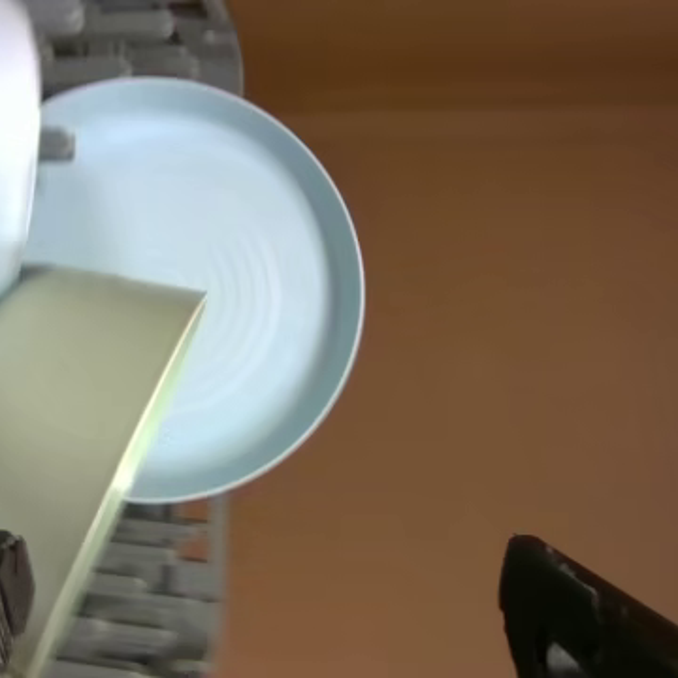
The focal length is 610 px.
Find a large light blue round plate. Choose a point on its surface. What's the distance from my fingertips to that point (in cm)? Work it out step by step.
Where the fingertips would meet: pixel (260, 561), depth ≈ 9.5 cm
Large light blue round plate: pixel (189, 204), depth ≈ 29.5 cm
Forward = object depth - fingertip depth = 29.5 - 9.5 = 20.0 cm
Right of the fingertips ≈ -3.5 cm
Down from the fingertips ≈ -9.9 cm
Total distance = √(forward² + right² + down²) = √(20.0² + (-3.5)² + (-9.9)²) = 22.6 cm
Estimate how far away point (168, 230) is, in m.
0.294
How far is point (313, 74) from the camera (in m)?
0.541
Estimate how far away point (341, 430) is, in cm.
58.3
